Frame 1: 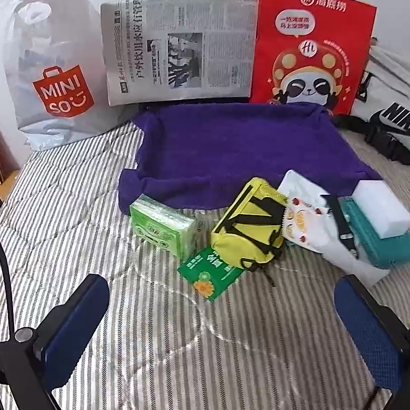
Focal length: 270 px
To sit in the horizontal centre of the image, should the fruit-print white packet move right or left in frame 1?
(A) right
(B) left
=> B
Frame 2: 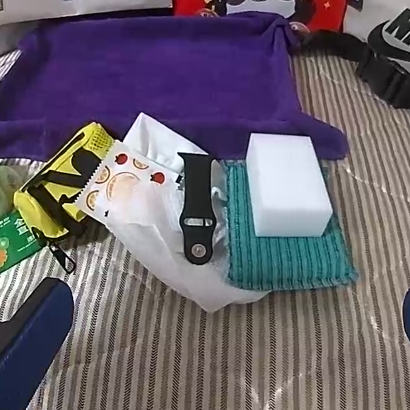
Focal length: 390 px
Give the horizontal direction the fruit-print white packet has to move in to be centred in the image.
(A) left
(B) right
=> B
